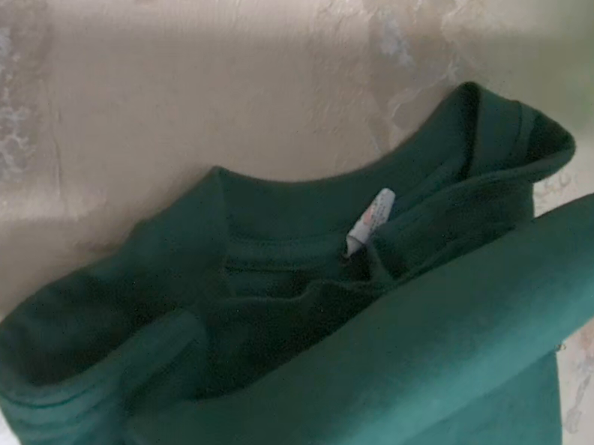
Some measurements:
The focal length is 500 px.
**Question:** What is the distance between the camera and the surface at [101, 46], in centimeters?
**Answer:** Approx. 14.9 cm

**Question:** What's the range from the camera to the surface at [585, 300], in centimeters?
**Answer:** Approx. 18.5 cm

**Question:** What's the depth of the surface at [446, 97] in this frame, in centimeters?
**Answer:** Approx. 25.0 cm

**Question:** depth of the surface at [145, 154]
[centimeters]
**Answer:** Approx. 16.1 cm

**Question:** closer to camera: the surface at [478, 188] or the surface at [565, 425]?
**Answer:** The surface at [478, 188]

